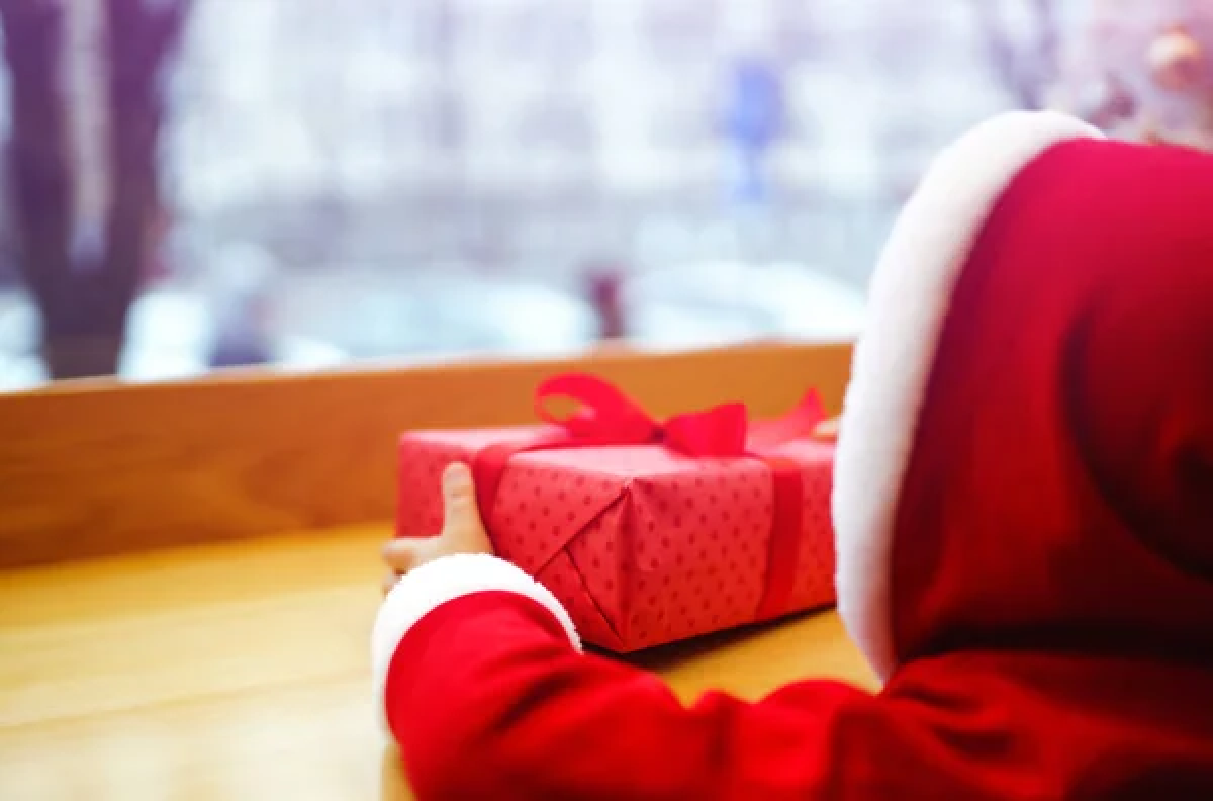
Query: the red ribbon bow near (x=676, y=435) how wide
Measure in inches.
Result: 6.0
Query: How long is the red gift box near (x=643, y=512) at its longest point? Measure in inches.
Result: 9.1
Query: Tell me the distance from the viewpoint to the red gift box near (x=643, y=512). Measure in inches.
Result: 39.7
